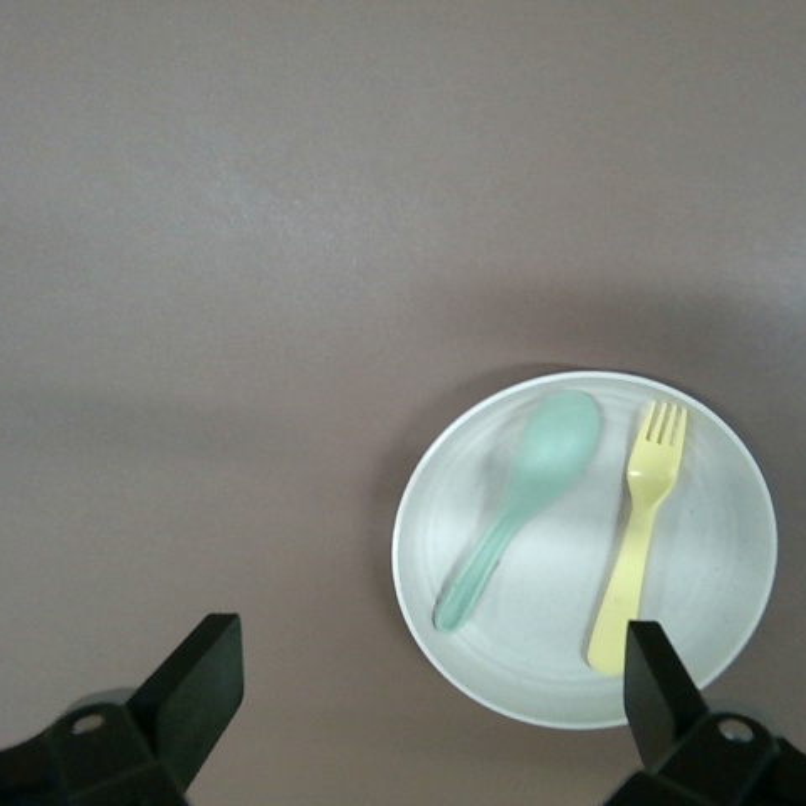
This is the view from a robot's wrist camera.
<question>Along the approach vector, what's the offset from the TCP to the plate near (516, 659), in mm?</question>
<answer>approximately 198 mm</answer>
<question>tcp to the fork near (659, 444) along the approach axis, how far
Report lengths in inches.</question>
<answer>approximately 7.1 in</answer>
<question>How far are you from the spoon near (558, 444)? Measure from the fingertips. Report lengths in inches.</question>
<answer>approximately 6.9 in</answer>
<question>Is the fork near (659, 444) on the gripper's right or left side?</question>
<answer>right</answer>
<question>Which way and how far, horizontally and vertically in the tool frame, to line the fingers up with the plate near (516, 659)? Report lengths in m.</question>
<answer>right: 0.033 m, then down: 0.097 m</answer>
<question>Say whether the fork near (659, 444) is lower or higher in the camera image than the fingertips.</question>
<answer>higher</answer>
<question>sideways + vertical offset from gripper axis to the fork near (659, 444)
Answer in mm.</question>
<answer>right: 106 mm, then up: 29 mm</answer>
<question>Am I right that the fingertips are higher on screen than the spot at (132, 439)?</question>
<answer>no</answer>
